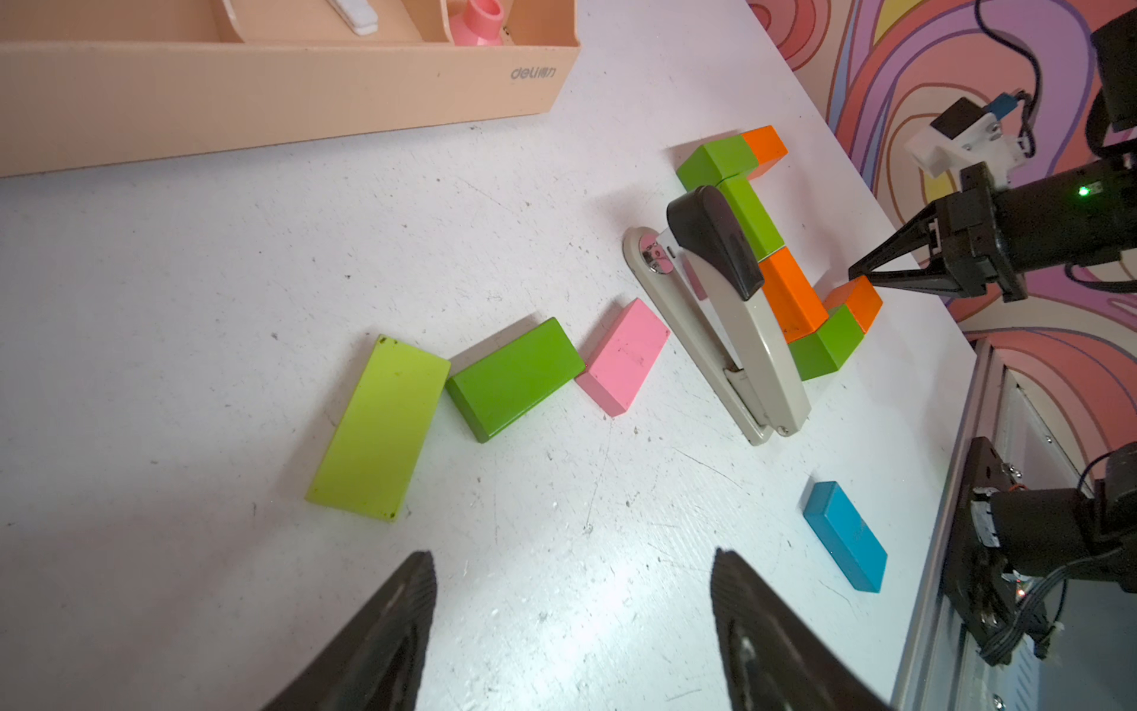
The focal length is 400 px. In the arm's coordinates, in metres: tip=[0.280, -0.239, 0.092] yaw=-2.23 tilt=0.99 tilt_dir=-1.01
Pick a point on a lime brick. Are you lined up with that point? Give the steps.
Lime brick: at (382, 427)
Spot straight below the gripper: (478, 563)
Offset right in the picture ≈ -0.045 m
Offset up in the picture ≈ 0.041 m
Picture right, in the arm's axes = (cos(yaw), sin(yaw)) = (cos(-2.23), sin(-2.23)) = (-0.612, -0.790)
Picture up, in the arm's axes = (-sin(yaw), cos(yaw)) = (0.790, -0.612)
Move = offset right · picture right + offset up · picture up = -0.045 · (-0.612, -0.790) + 0.041 · (0.790, -0.612) = (0.060, 0.010) m
Goal = tip + move = (0.280, -0.239) + (0.060, 0.010) = (0.340, -0.229) m
Length of the move = √(0.060² + 0.010²) = 0.061 m
Lined up (within 0.02 m)? 0.061 ≥ 0.02, so no
